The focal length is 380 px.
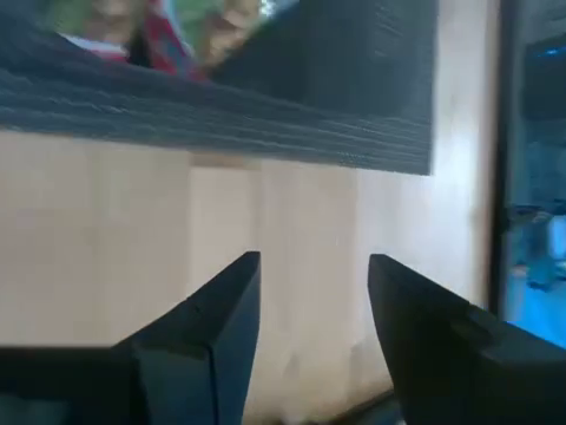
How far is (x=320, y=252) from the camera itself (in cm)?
27.7

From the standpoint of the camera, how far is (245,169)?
233 mm

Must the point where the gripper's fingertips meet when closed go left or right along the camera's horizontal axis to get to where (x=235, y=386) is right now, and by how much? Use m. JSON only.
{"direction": "left", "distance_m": 0.019}

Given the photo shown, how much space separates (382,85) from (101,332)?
0.265m

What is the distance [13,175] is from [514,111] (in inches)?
19.49

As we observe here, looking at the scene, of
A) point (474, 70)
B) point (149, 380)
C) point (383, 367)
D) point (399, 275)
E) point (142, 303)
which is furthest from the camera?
point (474, 70)

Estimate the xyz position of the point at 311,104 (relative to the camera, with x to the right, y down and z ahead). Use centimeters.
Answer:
(2.0, -7.4, 26.3)

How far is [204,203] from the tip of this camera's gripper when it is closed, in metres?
0.123

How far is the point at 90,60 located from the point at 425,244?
0.311 m

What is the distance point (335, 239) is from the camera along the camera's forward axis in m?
0.286

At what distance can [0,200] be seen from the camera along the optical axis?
0.157 metres

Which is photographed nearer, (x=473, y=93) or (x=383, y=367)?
(x=383, y=367)

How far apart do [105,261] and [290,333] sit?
0.133 m

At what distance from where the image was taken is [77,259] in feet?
0.579

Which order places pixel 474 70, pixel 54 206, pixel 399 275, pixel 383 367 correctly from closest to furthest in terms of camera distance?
1. pixel 399 275
2. pixel 54 206
3. pixel 383 367
4. pixel 474 70

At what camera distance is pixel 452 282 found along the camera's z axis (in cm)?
40.0

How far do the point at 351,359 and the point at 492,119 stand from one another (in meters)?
0.327

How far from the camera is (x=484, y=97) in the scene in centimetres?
43.1

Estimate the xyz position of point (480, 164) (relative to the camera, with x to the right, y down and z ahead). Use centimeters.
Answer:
(22.2, -5.4, 43.2)

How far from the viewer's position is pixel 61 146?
0.560ft

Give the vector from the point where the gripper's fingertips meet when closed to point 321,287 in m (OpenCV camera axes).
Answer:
(0.018, 0.036, 0.170)

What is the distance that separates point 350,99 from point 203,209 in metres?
0.145

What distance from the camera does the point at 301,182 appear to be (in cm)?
26.3

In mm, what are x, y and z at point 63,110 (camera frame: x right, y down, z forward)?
(-98, -46, 169)

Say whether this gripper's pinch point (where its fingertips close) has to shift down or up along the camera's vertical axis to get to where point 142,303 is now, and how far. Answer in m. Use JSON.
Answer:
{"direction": "down", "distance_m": 0.029}

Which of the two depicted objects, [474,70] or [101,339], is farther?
[474,70]

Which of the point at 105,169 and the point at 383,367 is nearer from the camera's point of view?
the point at 105,169
